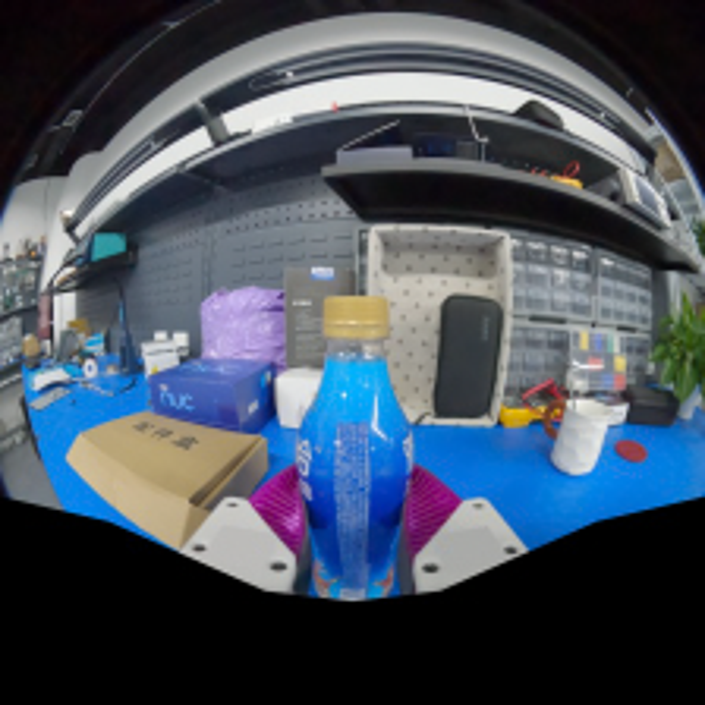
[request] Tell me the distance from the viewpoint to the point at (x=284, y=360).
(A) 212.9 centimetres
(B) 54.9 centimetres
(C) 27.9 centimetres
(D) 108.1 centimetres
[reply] B
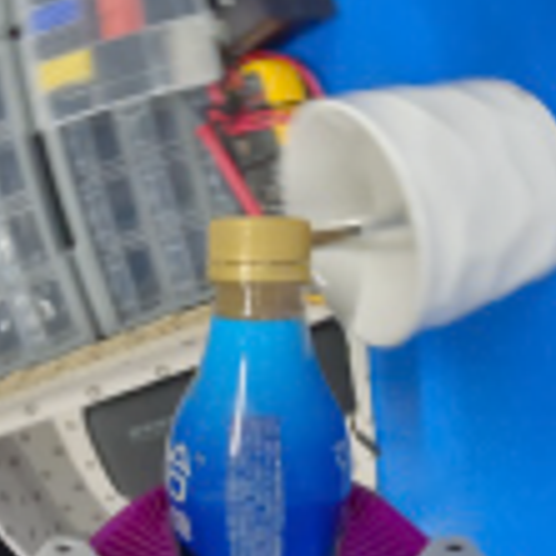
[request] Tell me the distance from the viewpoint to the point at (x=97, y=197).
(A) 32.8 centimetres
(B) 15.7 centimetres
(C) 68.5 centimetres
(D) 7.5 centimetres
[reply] A
